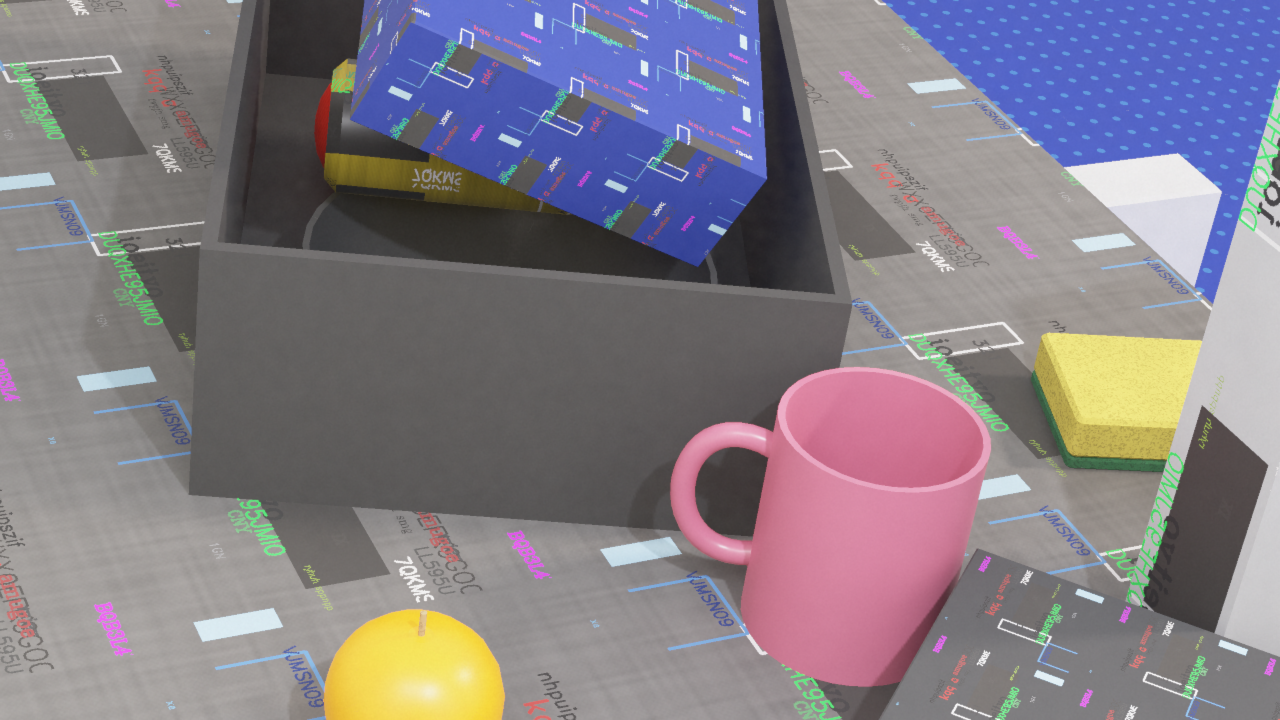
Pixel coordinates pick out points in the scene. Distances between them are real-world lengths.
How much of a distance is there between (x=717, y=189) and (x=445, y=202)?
153 millimetres

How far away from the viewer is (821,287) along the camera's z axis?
3.579 feet

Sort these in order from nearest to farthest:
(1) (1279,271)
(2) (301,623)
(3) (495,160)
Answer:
(1) (1279,271) → (2) (301,623) → (3) (495,160)

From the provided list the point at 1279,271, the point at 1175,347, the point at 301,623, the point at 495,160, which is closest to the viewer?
the point at 1279,271

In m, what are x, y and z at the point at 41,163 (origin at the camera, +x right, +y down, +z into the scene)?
(-0.296, -0.097, 1.298)

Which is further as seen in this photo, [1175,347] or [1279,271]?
[1175,347]

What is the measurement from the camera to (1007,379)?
4.093 feet

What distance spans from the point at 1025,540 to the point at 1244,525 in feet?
0.537

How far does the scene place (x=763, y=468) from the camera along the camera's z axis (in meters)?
1.097

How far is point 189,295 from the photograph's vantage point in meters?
1.216

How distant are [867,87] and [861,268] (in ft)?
0.662

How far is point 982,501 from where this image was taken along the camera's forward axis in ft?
3.808

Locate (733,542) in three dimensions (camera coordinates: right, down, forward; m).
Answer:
(0.038, 0.074, 1.066)

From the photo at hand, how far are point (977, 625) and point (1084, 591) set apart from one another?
5.3cm

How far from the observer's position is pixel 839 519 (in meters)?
1.002

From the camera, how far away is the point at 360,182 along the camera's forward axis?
1.183 metres

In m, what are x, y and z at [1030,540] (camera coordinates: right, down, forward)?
(0.170, 0.079, 1.141)

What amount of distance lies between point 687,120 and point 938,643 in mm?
257

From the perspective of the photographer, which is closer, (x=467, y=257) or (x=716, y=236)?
(x=716, y=236)

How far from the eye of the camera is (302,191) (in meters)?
1.302

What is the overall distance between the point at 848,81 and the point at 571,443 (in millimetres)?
470

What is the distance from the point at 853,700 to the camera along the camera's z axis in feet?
3.398
